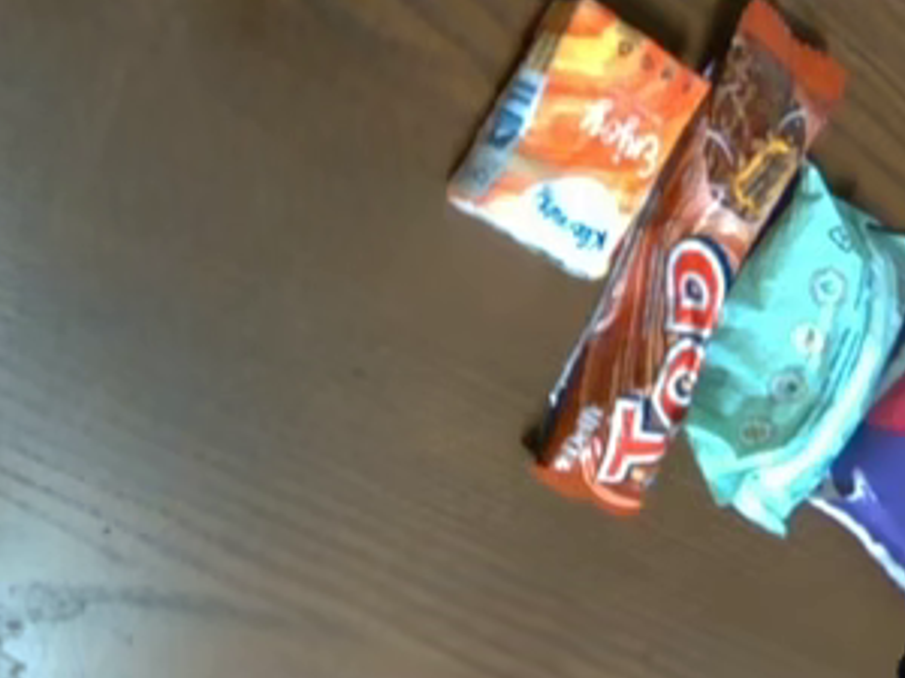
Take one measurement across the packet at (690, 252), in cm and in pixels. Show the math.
True size ≈ 17.0 cm
Opposite edges: (573, 494), (795, 39)
Size in pixels = √((795 - 573)² + (494 - 39)²) = 506 px
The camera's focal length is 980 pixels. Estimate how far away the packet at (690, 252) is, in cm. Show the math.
Distance = focal length × true size / size in pixels = 980 × 17.0 / 506 = 32.9 cm
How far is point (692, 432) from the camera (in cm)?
34.3
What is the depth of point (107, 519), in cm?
31.1
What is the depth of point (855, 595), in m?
0.417
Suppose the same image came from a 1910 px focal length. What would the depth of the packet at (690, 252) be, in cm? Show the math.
Distance = focal length × true size / size in pixels = 1910 × 17.0 / 506 = 64.2 cm
